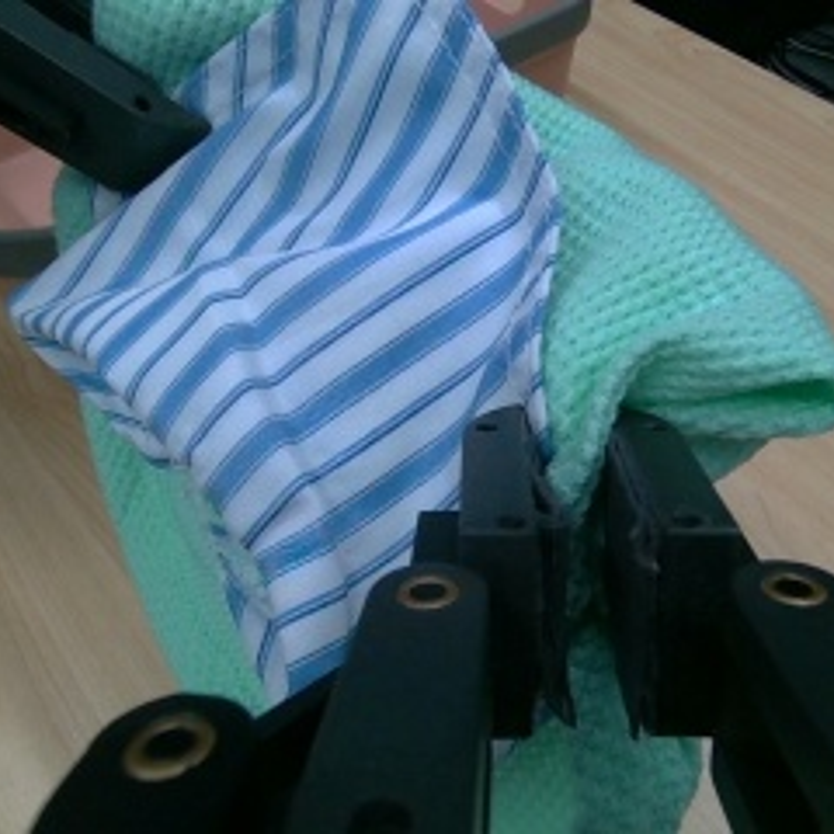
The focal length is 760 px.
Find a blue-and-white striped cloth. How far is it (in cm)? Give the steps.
Position in the image: (286, 311)
Endpoints: (143, 448), (547, 171)
Size in pixels = √((547 − 143)² + (448 − 171)²) = 490 px
Physical size ≈ 7.5 cm
Depth = focal length × physical size / size in pixels = 760 × 7.5 / 490 = 11.6 cm
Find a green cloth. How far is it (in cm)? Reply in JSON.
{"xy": [686, 338], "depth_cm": 9.1}
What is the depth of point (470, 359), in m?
0.106
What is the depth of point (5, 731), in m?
0.217
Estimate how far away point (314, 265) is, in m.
0.113
